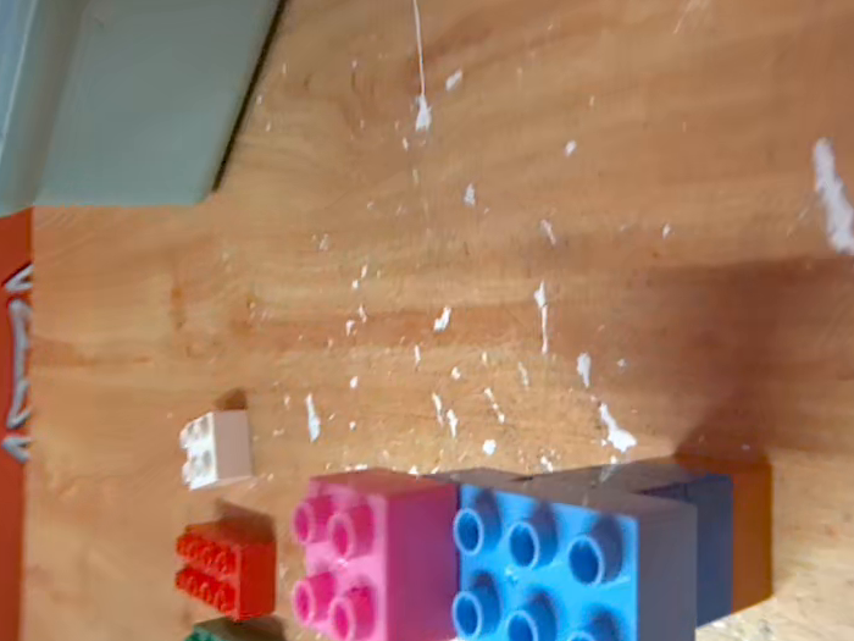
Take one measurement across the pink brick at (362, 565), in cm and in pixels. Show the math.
Actual size ≈ 3.5 cm
Endpoints: (304, 565), (456, 565)
Apparent size = 456 - 304 = 152 px
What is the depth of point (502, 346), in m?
0.287
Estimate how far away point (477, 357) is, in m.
0.296
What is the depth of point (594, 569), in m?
0.152
